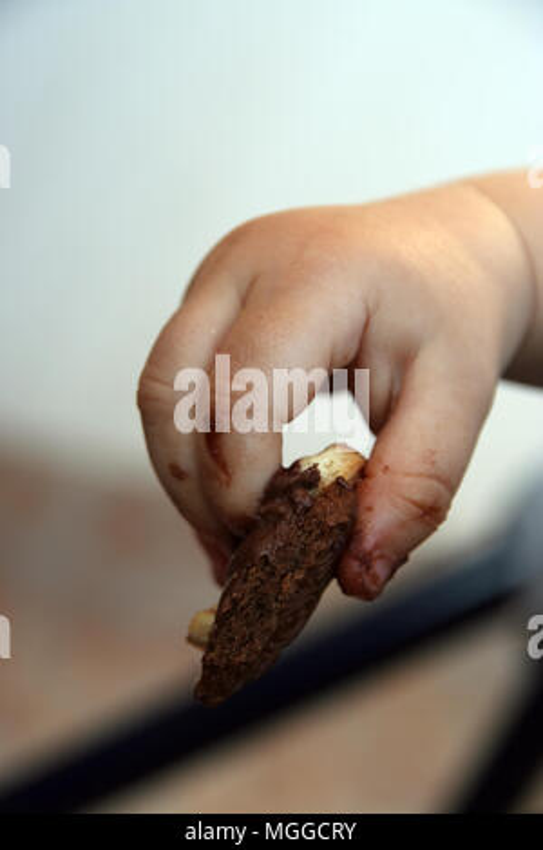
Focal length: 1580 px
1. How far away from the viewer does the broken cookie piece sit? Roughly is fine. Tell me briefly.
The camera is 253 millimeters from the broken cookie piece.
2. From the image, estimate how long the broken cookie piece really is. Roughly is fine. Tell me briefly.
Roughly 47 millimeters at its longest.
